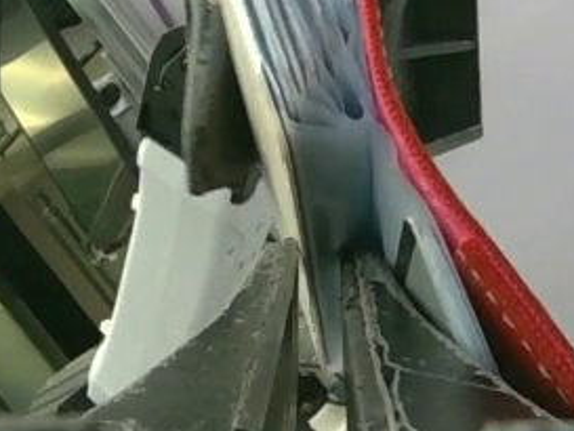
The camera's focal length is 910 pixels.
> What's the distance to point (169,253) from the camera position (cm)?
approximately 41.6 cm
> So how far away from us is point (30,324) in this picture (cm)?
approximately 477.7 cm
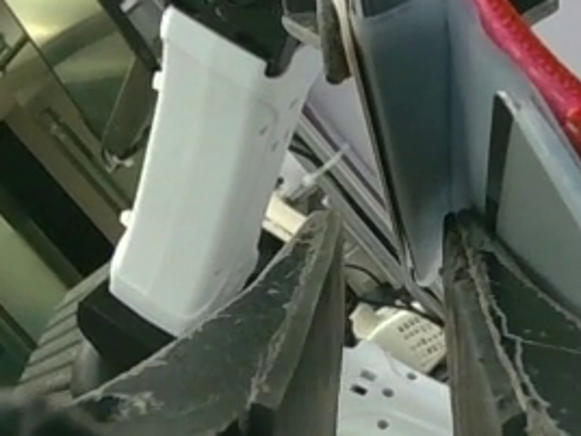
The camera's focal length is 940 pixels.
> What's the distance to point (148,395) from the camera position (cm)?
approximately 8.0 cm
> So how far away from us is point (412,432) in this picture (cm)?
approximately 45.7 cm
